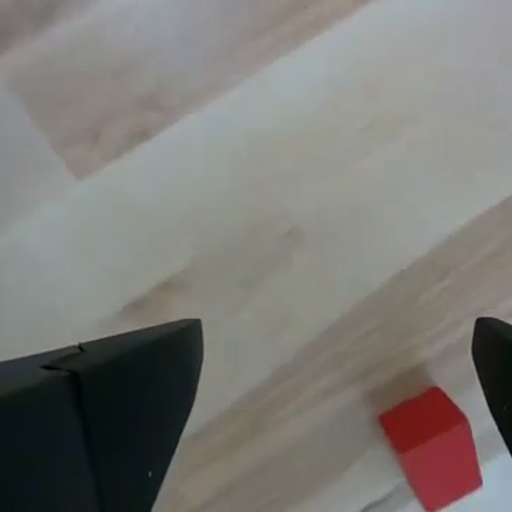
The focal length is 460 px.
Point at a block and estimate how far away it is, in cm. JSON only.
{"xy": [424, 425], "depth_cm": 18.8}
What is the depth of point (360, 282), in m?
0.182
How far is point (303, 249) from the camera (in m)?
0.175
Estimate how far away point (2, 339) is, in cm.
16.2
